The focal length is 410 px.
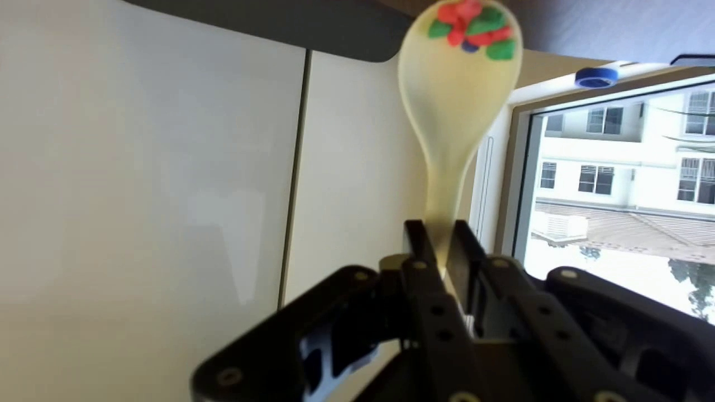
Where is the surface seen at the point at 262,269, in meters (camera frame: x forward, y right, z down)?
(1.588, -0.379, 0.261)

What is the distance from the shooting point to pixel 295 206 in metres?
1.625

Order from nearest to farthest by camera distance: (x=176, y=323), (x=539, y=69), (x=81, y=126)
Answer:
(x=539, y=69), (x=81, y=126), (x=176, y=323)

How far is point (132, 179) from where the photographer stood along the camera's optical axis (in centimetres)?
142.5

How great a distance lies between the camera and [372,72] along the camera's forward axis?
1728mm

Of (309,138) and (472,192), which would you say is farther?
(309,138)

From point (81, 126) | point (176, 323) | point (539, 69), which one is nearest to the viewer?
point (539, 69)

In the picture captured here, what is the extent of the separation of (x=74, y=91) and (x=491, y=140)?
1.457 metres

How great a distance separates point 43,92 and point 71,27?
238mm

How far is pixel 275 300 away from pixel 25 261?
0.825 m

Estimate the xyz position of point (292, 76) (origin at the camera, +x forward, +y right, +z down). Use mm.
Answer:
(1619, -268, -500)

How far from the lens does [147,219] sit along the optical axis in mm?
1445

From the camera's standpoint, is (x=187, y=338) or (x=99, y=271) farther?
(x=187, y=338)

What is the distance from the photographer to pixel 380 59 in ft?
5.460

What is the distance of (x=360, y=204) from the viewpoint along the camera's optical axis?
5.599 ft

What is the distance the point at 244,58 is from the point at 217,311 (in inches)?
37.70

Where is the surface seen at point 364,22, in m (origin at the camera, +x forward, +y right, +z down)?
(1.427, 0.013, -0.630)

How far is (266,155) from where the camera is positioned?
158.5 centimetres

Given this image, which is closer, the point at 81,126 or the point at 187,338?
the point at 81,126

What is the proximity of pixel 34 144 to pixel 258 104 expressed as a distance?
733 mm

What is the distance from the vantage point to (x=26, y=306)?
1.341 meters

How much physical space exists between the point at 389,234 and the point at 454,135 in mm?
1607

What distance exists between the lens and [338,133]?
5.516 ft
